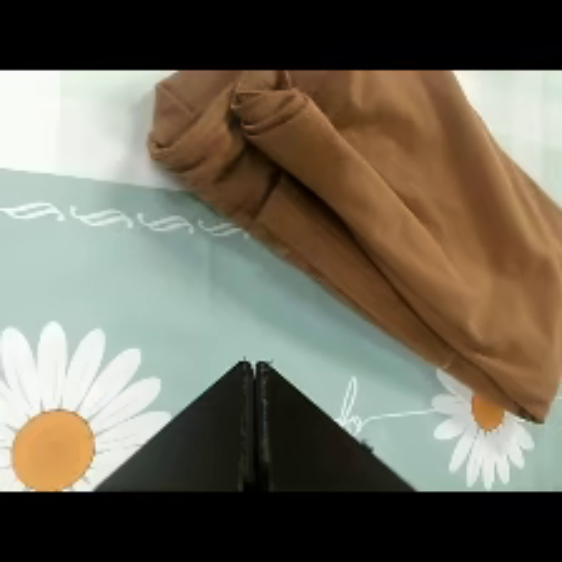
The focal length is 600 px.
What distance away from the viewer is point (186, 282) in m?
0.331

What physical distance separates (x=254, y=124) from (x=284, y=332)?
0.122 m

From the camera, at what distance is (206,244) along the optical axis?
33.9 centimetres

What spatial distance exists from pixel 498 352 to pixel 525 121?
21.5cm

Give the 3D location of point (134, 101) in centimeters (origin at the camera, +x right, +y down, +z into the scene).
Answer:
(-6.8, -10.1, 32.2)

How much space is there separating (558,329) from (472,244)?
9.1 cm

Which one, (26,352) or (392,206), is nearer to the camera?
(26,352)

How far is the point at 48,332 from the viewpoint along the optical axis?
29.0 centimetres

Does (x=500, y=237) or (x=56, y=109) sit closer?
(x=56, y=109)

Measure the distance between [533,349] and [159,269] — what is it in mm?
272

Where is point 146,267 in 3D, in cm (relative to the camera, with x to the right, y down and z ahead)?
(-6.1, -1.3, 31.9)

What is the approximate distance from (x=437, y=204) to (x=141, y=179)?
208mm

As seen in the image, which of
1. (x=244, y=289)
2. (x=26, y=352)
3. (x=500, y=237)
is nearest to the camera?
(x=26, y=352)

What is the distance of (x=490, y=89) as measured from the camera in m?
0.483

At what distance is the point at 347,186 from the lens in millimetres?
341

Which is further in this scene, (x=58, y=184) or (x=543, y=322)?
(x=543, y=322)

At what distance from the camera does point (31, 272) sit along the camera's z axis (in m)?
0.288

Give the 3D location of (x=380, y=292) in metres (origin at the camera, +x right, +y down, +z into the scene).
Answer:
(0.075, 0.001, 0.384)

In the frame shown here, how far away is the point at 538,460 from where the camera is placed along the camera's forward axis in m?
0.482

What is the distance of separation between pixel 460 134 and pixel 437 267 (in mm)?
101

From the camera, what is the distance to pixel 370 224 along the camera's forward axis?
1.153ft

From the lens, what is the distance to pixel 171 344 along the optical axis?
32.3cm

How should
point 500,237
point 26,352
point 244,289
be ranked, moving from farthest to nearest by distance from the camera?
1. point 500,237
2. point 244,289
3. point 26,352
